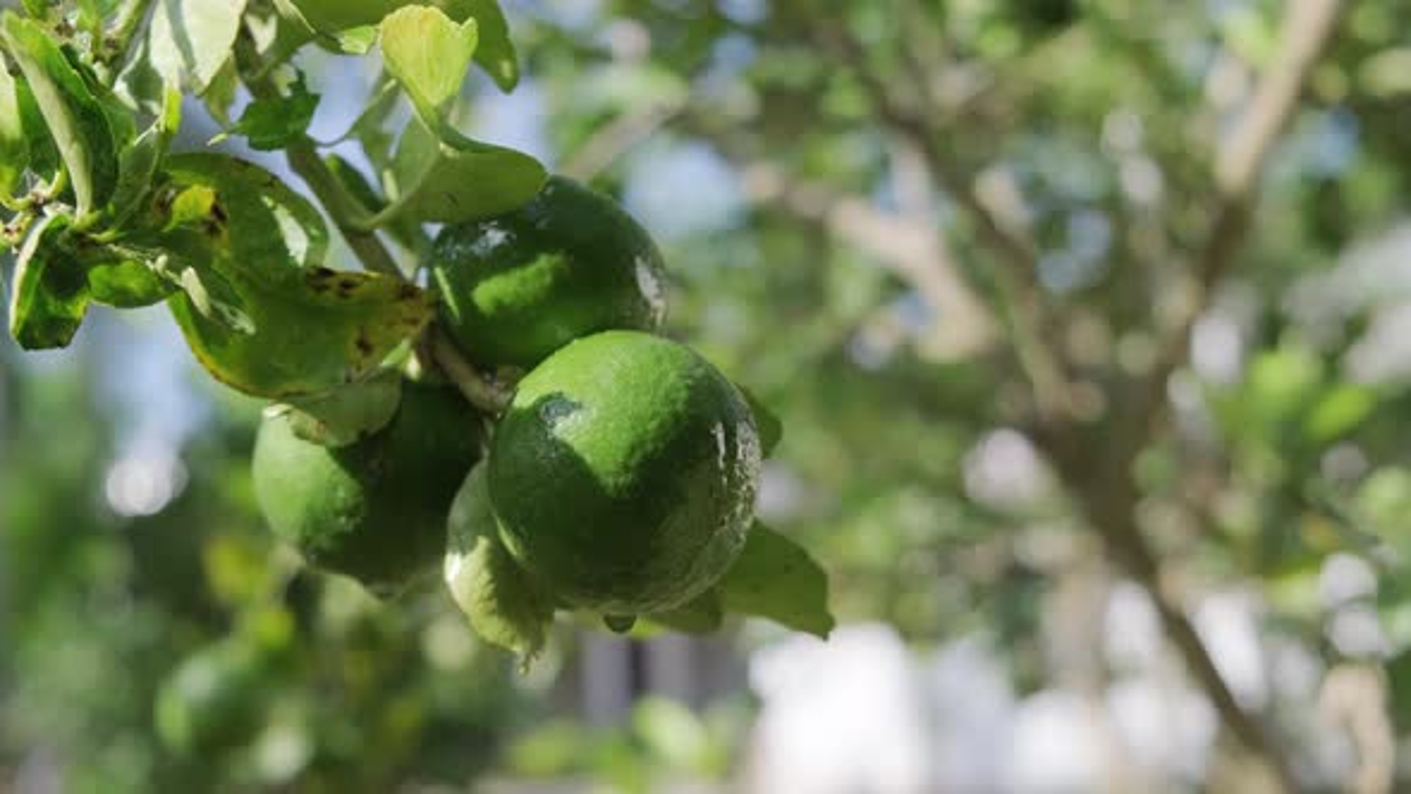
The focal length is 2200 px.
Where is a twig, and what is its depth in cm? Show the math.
Location: (376, 254)
Edges: (247, 72), (491, 412)
Size in pixels = sqrt((491 - 247)^2 + (412 - 72)^2) = 418 px
Actual size: about 8.2 cm
Distance = focal length * actual size / size in pixels = 2200 * 8.2 / 418 = 43.2 cm
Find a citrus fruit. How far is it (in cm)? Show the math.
Location: (625, 474)
Edges: (615, 613), (634, 333)
Size in pixels = sqrt((634 - 615)^2 + (613 - 333)^2) = 281 px
Actual size: about 5.0 cm
Distance = focal length * actual size / size in pixels = 2200 * 5.0 / 281 = 39.1 cm
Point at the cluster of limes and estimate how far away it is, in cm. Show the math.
Location: (565, 436)
Edges: (264, 508), (723, 379)
Size in pixels = sqrt((723 - 264)^2 + (508 - 379)^2) = 477 px
Actual size: about 8.9 cm
Distance = focal length * actual size / size in pixels = 2200 * 8.9 / 477 = 41.0 cm
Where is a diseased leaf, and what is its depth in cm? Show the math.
Location: (273, 285)
Edges: (163, 185), (369, 374)
Size in pixels = sqrt((369 - 163)^2 + (374 - 185)^2) = 280 px
Actual size: about 5.2 cm
Distance = focal length * actual size / size in pixels = 2200 * 5.2 / 280 = 40.9 cm
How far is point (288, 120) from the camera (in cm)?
41.1
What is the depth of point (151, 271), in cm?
40.2
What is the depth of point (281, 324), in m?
0.41
